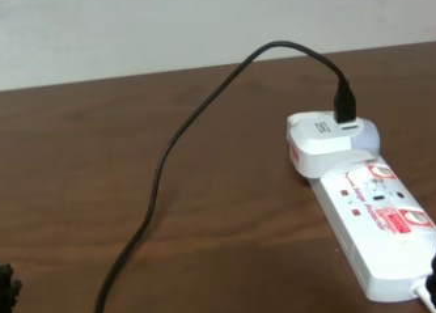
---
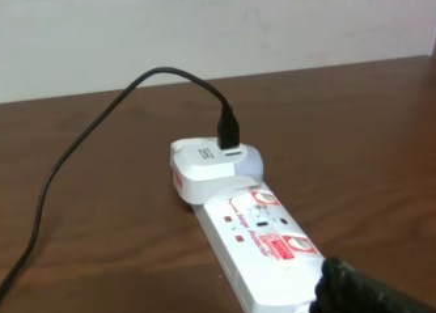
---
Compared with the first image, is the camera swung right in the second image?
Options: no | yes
yes

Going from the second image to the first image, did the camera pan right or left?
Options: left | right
left

